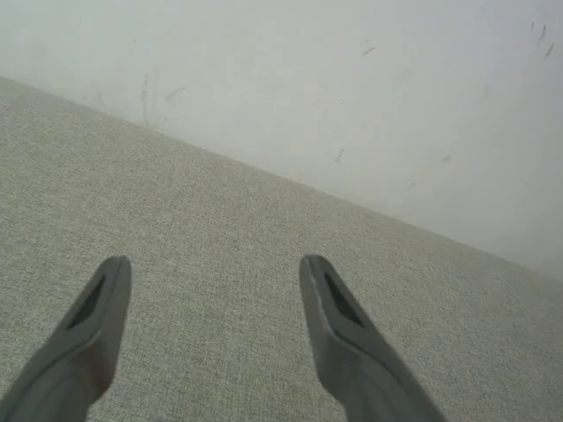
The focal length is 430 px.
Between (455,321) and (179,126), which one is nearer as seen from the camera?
(455,321)

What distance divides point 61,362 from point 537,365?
14.02 inches

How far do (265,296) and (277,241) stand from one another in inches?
2.60

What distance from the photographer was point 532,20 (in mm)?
492

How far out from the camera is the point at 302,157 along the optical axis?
0.59 metres

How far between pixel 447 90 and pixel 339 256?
29.6cm

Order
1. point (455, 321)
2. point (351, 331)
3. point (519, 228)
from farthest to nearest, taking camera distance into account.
point (519, 228) → point (455, 321) → point (351, 331)

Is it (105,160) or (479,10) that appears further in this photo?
(479,10)

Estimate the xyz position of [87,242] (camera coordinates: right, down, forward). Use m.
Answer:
(-0.118, 0.019, 0.250)

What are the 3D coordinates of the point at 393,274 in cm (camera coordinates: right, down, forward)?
(8.9, 5.1, 35.5)

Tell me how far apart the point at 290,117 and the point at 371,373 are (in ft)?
1.66

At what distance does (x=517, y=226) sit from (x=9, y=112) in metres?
0.63

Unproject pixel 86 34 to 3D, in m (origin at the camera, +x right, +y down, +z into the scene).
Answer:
(-0.239, -0.217, 0.514)

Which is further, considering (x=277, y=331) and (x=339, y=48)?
(x=339, y=48)

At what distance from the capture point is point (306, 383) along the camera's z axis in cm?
22.9

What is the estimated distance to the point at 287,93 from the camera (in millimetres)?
543

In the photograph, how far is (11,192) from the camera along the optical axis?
0.863ft

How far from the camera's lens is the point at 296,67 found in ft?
1.73

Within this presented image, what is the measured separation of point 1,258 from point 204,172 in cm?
19.4

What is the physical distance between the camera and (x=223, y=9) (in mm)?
495

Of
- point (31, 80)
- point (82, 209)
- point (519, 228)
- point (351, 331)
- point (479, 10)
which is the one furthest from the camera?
point (519, 228)

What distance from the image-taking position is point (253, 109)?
0.56 meters

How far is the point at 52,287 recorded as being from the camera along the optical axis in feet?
0.71
